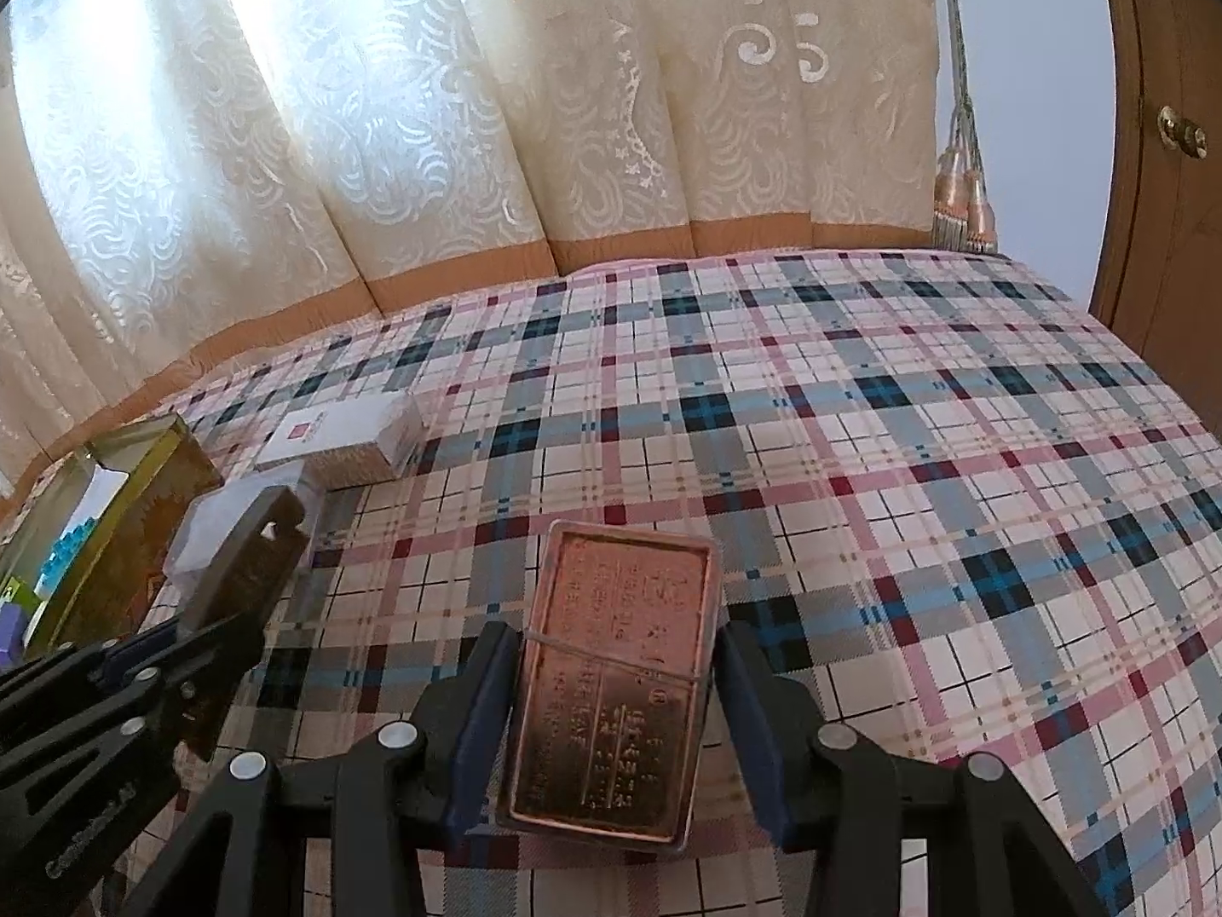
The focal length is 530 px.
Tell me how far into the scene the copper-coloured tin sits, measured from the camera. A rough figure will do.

4 inches

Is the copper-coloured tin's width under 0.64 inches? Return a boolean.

false

